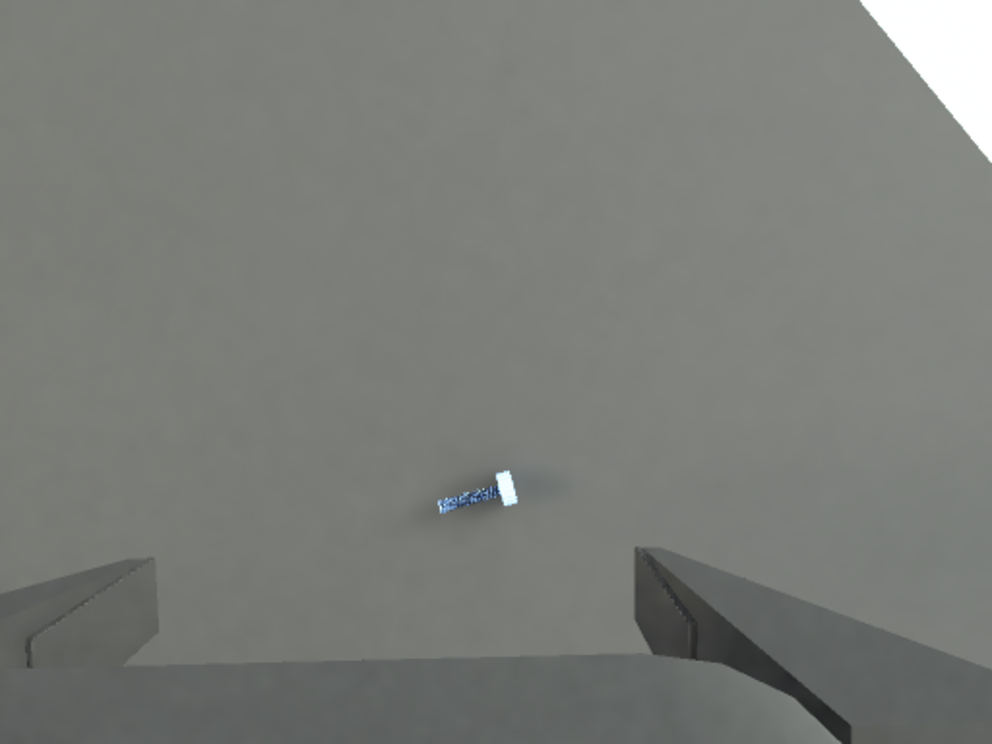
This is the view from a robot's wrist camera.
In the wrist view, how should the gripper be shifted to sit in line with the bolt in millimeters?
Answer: 16mm right; 0mm up
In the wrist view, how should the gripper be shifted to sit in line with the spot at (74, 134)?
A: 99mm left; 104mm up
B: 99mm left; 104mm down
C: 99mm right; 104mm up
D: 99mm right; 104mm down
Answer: A
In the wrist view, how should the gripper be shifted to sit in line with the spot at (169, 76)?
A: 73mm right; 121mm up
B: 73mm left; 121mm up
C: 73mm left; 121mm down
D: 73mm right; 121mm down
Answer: B
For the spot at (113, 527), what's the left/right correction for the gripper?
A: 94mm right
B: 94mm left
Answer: B
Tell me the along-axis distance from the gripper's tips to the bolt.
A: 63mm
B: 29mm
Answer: A
